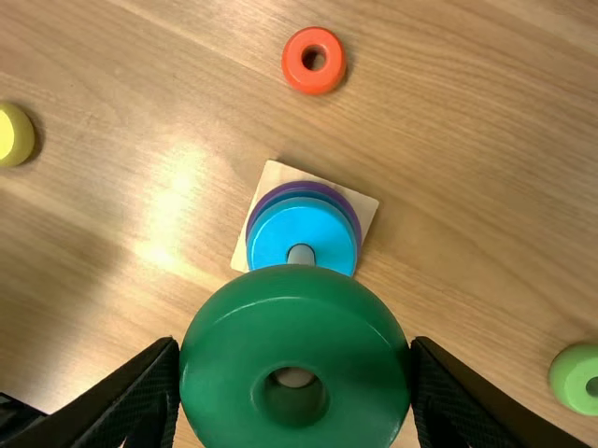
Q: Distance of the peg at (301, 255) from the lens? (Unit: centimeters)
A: Around 19.0 centimeters.
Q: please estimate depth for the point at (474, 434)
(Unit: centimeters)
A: Around 6.3 centimeters.
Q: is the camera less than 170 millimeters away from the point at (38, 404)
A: No.
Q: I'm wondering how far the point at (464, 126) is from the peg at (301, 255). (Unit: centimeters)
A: Around 16.3 centimeters.
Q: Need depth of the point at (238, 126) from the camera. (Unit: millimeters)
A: Around 269 millimeters.
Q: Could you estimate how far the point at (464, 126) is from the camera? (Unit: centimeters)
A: Around 25.9 centimeters.
